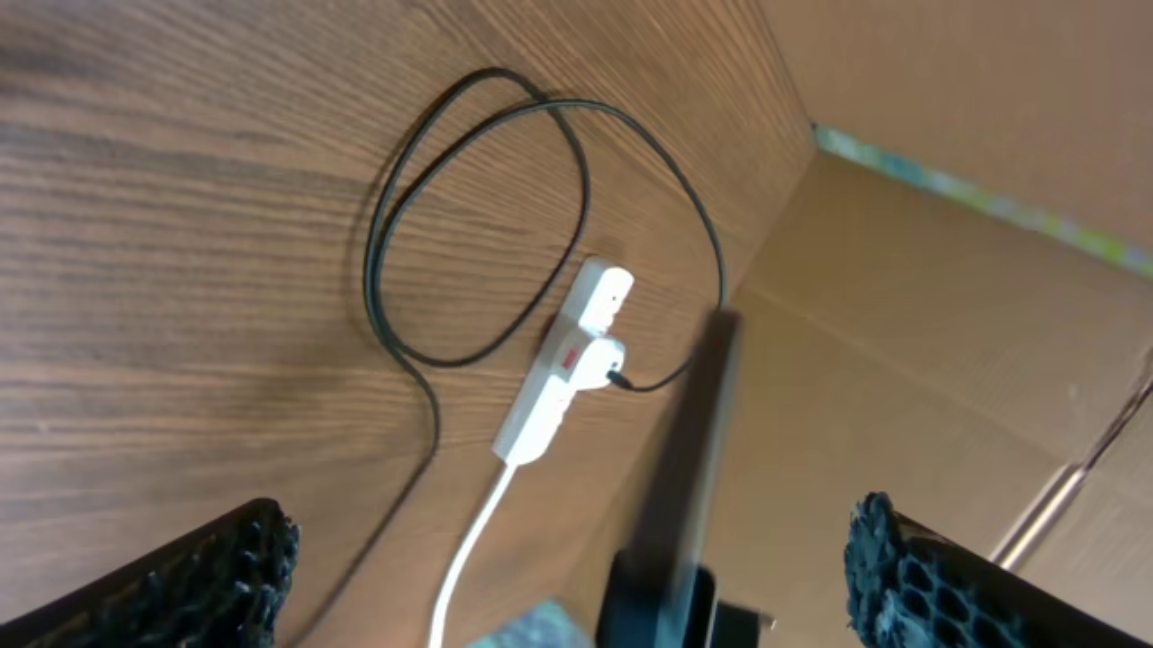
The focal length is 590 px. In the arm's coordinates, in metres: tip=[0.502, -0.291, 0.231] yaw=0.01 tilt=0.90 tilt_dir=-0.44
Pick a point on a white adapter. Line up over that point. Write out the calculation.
White adapter: at (582, 353)
Where the gripper would land: (74, 96)
Error right in the image ≈ 0.211 m
Error up in the image ≈ -0.274 m
Image right, in the arm's axes = (cos(yaw), sin(yaw)) = (cos(0.01), sin(0.01)) = (1.000, 0.010)
Image up, in the arm's axes = (-sin(yaw), cos(yaw)) = (-0.010, 1.000)
Move = error right × image right + error up × image up = 0.211 × (1.000, 0.010) + (-0.274) × (-0.010, 1.000) = (0.214, -0.272) m
New position = tip + move = (0.502, -0.291) + (0.214, -0.272) = (0.716, -0.563) m
Length of the move = √(0.214² + (-0.272)²) = 0.346 m
Already lined up (within 0.02 m)? 0.346 ≥ 0.02, so no
